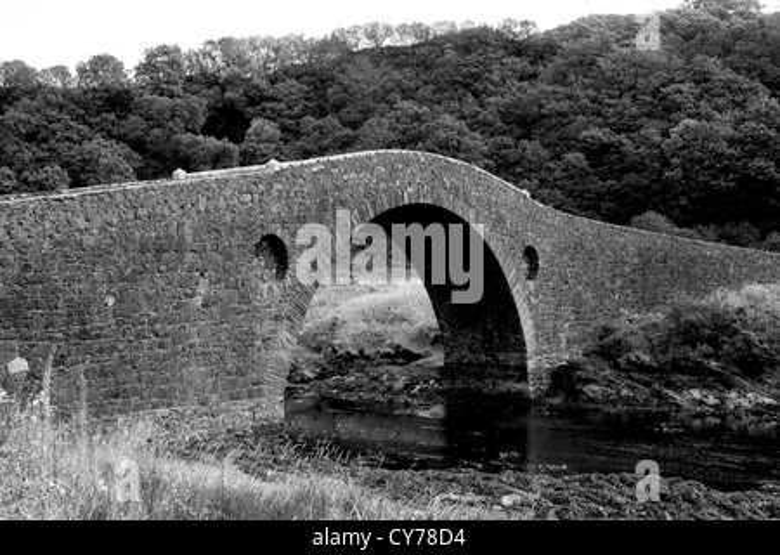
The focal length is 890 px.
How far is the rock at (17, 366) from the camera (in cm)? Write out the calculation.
Edges: (6, 365), (28, 365)
Actual size ≈ 26.9 cm
Size in the image = 28 - 6 = 22 px
Distance from the camera = focal length · actual size / size in the image = 890 · 26.9 / 22 = 1088.2 cm
